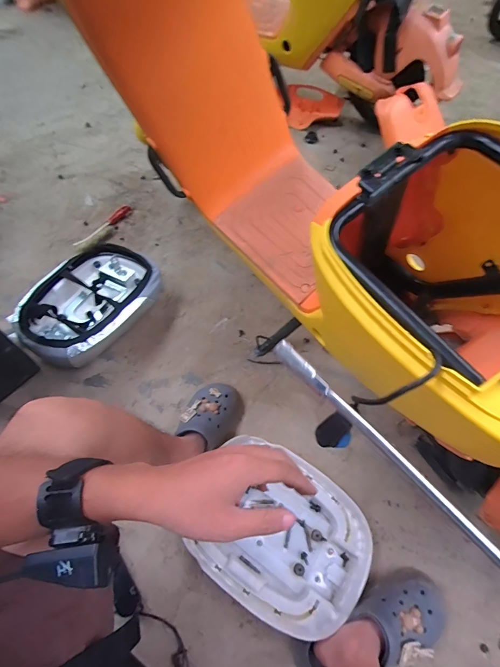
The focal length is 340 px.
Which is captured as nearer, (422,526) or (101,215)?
(422,526)

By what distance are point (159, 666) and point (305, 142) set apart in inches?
62.87

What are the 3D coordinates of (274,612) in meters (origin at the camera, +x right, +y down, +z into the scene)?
(0.043, 0.494, 0.604)

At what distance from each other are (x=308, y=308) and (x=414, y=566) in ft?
1.77

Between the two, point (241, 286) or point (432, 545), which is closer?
point (432, 545)

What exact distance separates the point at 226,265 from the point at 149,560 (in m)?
0.76

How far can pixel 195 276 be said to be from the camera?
3.346 feet

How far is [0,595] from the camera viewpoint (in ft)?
1.06

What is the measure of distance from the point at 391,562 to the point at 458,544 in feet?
0.47

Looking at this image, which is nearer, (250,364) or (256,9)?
(250,364)

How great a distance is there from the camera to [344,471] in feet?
2.46

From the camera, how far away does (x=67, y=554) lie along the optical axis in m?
0.27

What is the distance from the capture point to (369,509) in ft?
2.36

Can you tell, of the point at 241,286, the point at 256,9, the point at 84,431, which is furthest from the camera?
the point at 256,9

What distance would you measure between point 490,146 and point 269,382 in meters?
0.62

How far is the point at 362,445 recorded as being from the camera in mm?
763

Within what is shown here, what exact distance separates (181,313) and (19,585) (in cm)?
68.2

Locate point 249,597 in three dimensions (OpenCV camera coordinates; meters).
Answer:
(0.000, 0.474, 0.612)

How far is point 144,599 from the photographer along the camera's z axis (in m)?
0.64

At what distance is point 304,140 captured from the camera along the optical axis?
4.519 feet

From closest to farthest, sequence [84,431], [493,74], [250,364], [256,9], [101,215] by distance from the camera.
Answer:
1. [84,431]
2. [250,364]
3. [101,215]
4. [256,9]
5. [493,74]

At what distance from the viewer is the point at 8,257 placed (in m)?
0.93

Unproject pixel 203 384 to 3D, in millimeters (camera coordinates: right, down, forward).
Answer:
(-113, 124, 835)
